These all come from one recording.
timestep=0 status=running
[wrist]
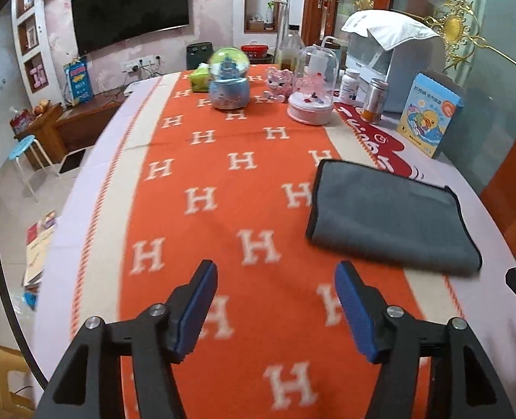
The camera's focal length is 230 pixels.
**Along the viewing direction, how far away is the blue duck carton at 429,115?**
403 mm

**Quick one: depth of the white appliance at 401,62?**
429 mm

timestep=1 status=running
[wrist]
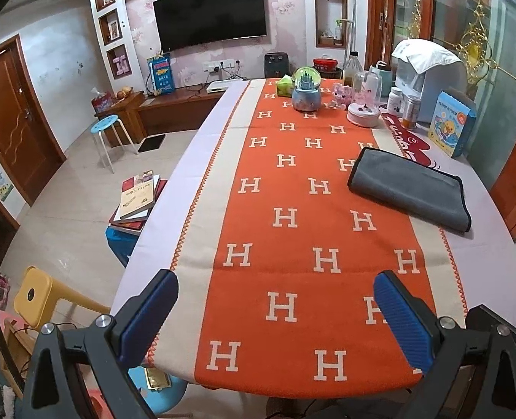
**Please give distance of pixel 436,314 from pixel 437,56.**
742 mm

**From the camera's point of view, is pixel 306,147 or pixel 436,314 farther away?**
Pixel 306,147

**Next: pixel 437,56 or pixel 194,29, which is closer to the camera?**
Pixel 437,56

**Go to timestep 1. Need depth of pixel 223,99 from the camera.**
893 mm

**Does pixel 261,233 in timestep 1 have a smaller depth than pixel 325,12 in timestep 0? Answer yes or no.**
Yes

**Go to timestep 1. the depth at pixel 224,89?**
2002 mm

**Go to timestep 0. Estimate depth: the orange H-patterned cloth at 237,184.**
374 mm

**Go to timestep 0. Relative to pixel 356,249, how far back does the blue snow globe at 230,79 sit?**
208 mm

